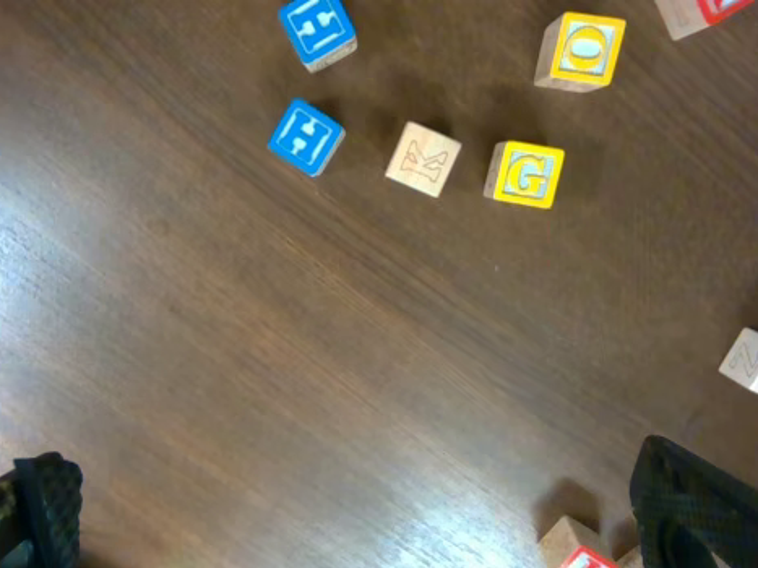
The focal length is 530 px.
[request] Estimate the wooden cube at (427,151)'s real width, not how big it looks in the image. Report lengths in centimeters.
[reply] 3.0 centimeters
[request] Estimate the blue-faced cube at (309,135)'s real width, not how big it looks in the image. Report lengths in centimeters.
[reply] 3.1 centimeters
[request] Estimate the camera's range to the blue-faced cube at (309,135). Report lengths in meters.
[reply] 0.277 meters
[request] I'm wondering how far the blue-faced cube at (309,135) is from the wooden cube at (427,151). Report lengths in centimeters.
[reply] 6.2 centimeters
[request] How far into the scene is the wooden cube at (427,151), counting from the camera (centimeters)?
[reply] 27.3 centimeters
